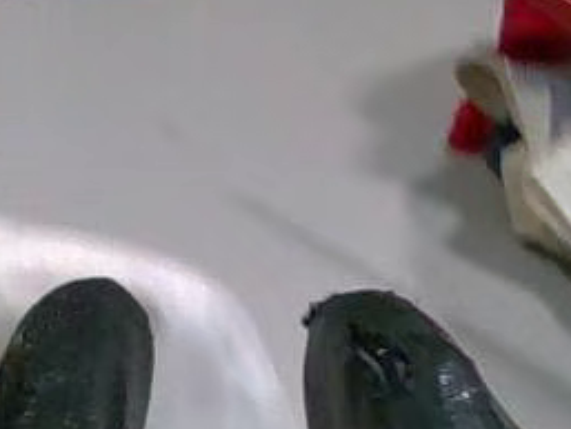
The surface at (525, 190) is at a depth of 36 cm.
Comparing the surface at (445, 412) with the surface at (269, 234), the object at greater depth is the surface at (269, 234).
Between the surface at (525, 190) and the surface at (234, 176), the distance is 13 cm.
